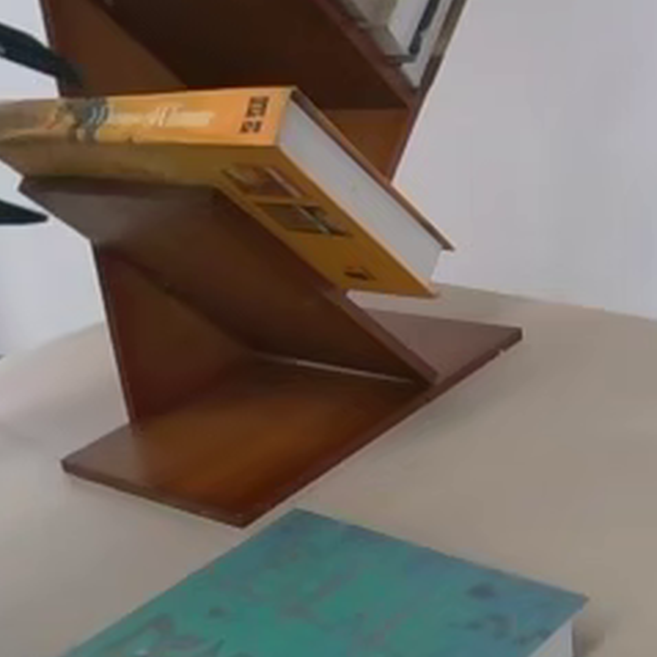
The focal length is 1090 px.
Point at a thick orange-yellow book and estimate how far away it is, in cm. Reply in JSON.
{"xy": [196, 149], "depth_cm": 47.5}
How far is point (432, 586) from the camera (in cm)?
44.6
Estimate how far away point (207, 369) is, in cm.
74.5
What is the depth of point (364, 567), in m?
0.47
